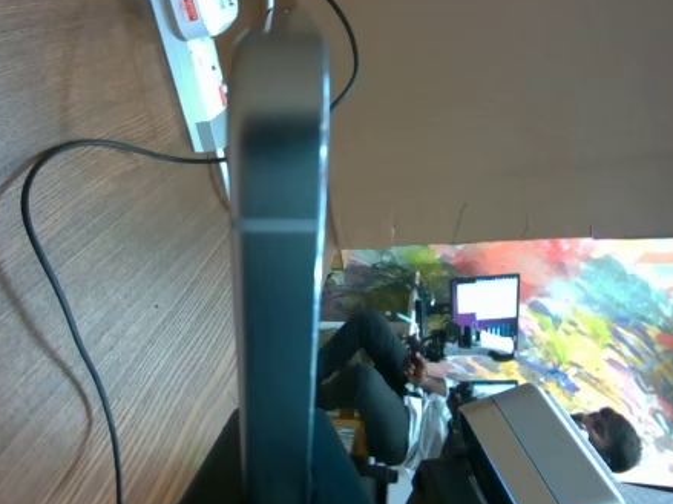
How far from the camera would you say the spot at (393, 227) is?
940 mm
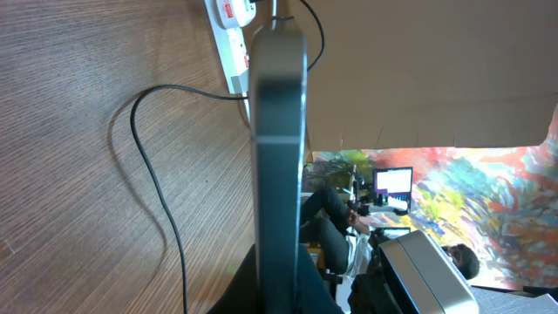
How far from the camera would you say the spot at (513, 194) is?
2360 mm
